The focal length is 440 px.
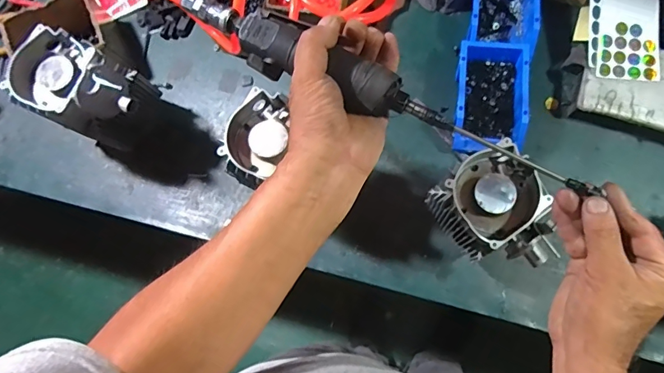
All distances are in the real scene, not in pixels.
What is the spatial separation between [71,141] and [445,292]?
0.71 meters

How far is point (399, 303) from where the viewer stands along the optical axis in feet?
4.59

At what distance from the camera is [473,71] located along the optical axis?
746mm

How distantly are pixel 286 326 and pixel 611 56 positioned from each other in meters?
1.13

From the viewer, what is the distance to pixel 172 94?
2.708 ft

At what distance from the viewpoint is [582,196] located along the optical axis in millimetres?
345

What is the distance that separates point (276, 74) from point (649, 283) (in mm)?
341

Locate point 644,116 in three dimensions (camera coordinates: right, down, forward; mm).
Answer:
(507, -114, 656)

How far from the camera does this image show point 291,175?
0.35 metres

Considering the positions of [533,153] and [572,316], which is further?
[533,153]

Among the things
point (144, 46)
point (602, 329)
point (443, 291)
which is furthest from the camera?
point (144, 46)

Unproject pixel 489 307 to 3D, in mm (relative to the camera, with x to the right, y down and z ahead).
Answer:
(253, 193, 689)

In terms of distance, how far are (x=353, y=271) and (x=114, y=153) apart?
1.552 feet

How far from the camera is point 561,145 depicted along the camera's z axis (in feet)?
2.37

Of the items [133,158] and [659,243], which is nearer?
[659,243]

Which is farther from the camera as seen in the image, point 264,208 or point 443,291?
point 443,291

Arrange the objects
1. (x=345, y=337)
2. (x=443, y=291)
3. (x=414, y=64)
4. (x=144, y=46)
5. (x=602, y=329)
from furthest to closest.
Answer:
1. (x=345, y=337)
2. (x=144, y=46)
3. (x=414, y=64)
4. (x=443, y=291)
5. (x=602, y=329)

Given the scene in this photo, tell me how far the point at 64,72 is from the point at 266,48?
1.489 ft

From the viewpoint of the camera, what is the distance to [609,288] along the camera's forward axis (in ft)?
1.01

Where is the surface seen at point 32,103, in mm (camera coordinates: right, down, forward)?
(-415, -118, 672)

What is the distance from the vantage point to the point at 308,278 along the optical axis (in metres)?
1.39

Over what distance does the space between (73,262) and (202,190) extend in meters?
1.03

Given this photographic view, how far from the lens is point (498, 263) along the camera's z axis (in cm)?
68.9
